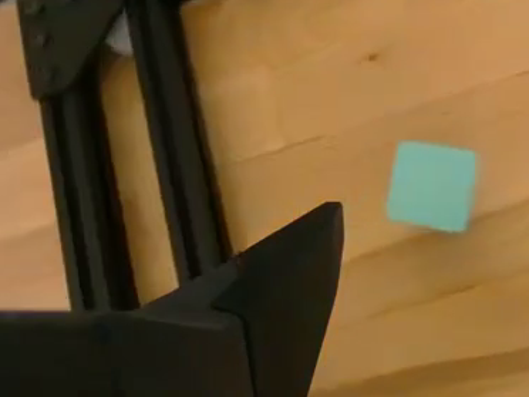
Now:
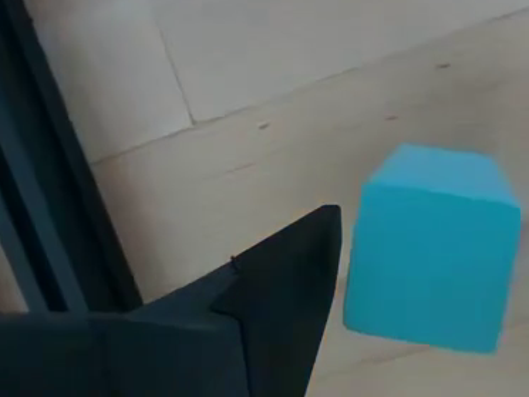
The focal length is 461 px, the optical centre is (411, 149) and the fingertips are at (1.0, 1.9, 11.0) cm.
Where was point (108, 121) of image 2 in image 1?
[234, 141]
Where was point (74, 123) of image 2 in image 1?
[212, 142]
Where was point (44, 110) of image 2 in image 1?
[198, 132]
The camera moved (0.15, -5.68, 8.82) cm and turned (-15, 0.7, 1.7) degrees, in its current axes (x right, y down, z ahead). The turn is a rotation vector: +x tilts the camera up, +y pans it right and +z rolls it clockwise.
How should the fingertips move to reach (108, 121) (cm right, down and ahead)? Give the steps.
Same point in image 1: (234, 141)
Lens distortion: small
With the camera's turn undone = (234, 141) rotated by (15, -0.7, -1.7) degrees = (218, 22)
Shift in x = 218 - 108 = 110 px
Pixels from centre = 218 - 411 = -193 px
Depth = (focal length * move right - pixels from centre * move ahead) / shift = (461 * 0.15 - (-193) * 8.82) / 110 = (69.15 - (-1702.26)) / 110 = 1771.41 / 110 = 16.1 cm
Right of the camera = (x - centre x) * depth / focal length = (108 - 411) * 16.1 / 461 = -10.6 cm
Down from the camera = (y - centre y) * depth / focal length = (121 - 149) * 16.1 / 461 = -1.0 cm
Offset = (right, down, depth) - fingertips = (-10.6, -1.0, 16.1) - (1.0, 1.9, 11.0) = (-11.6, -2.9, 5.1) cm
Would the fingertips close on that exact spot? no
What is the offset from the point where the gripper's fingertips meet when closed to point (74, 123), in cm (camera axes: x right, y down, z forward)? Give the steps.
Same point in image 1: (212, 142)
Lens distortion: small
With the camera's turn undone = (212, 142) rotated by (15, -0.7, -1.7) degrees = (196, 24)
Shift in x = 196 - 74 = 122 px
Pixels from centre = 196 - 411 = -215 px
Depth = (focal length * move right - pixels from centre * move ahead) / shift = (461 * 0.15 - (-215) * 8.82) / 122 = (69.15 - (-1896.3)) / 122 = 1965.45 / 122 = 16.1 cm
Right of the camera = (x - centre x) * depth / focal length = (74 - 411) * 16.1 / 461 = -11.8 cm
Down from the camera = (y - centre y) * depth / focal length = (123 - 149) * 16.1 / 461 = -0.9 cm
Offset = (right, down, depth) - fingertips = (-11.8, -0.9, 16.1) - (1.0, 1.9, 11.0) = (-12.8, -2.8, 5.1) cm
Would the fingertips close on that exact spot? no
